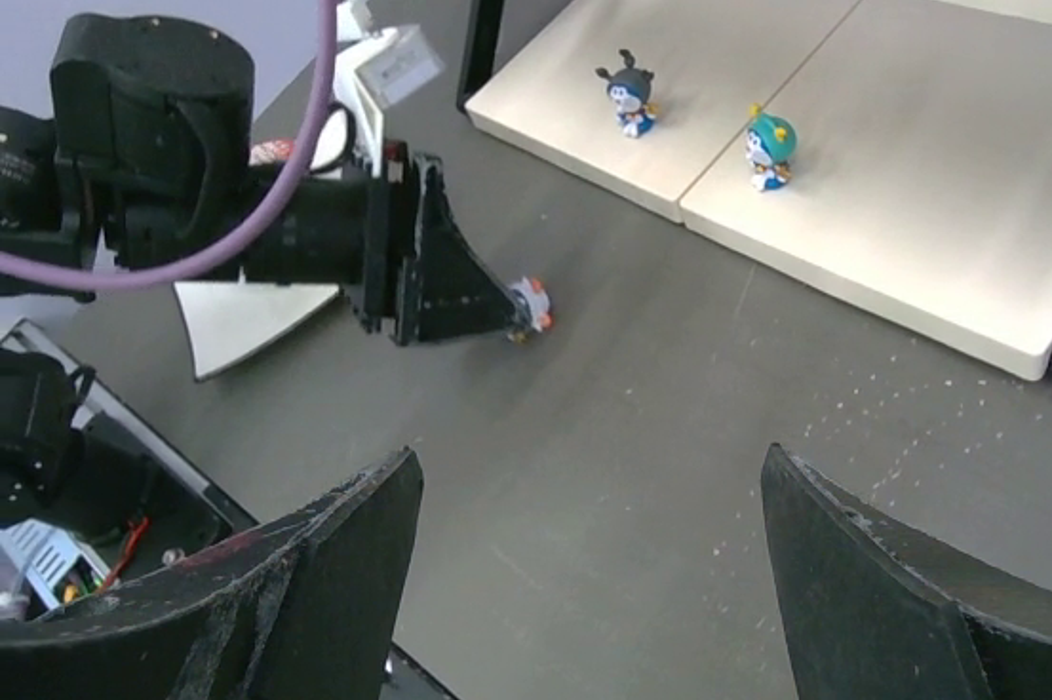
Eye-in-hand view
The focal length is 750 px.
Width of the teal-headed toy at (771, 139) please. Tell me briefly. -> Something like 2.7 cm.
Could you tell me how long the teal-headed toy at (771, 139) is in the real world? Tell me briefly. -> It comes to about 4.5 cm.
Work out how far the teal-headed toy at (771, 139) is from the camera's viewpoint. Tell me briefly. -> It's roughly 42.2 cm from the lens.
